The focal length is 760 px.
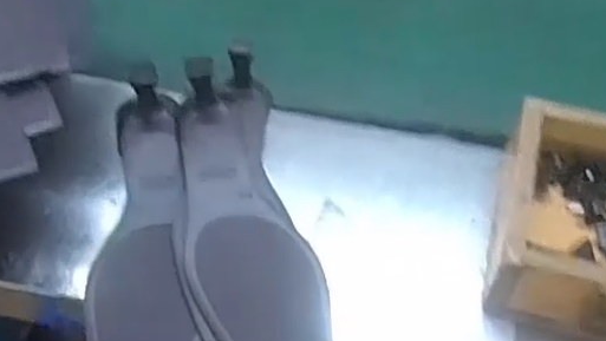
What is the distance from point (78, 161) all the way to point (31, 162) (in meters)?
0.118

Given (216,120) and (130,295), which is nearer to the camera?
(130,295)

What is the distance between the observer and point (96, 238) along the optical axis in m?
0.514

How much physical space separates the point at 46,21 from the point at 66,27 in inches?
0.52

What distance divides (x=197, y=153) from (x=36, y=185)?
0.402 ft

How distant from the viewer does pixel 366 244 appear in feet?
1.741

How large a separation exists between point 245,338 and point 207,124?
0.176 meters

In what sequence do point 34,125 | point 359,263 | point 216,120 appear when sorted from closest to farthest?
point 34,125
point 359,263
point 216,120

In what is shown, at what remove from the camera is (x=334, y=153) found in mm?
583

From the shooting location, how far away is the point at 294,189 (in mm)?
555

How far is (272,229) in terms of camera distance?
20.18 inches

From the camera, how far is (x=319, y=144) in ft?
1.932

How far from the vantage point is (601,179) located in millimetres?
543

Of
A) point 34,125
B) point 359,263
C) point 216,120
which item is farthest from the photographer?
point 216,120

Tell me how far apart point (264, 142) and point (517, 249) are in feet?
0.706

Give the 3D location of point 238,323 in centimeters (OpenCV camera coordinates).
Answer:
(-4.1, 9.6, 47.7)

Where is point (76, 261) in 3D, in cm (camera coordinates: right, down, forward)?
(-15.1, 6.1, 51.1)

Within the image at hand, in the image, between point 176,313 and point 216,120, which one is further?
point 216,120

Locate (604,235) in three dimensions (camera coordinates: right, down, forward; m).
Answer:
(0.205, 0.044, 0.513)

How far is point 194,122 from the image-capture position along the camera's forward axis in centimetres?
57.8

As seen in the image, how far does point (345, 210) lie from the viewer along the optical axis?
0.547 metres

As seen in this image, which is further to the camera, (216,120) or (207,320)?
(216,120)

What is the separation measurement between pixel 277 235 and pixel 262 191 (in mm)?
40
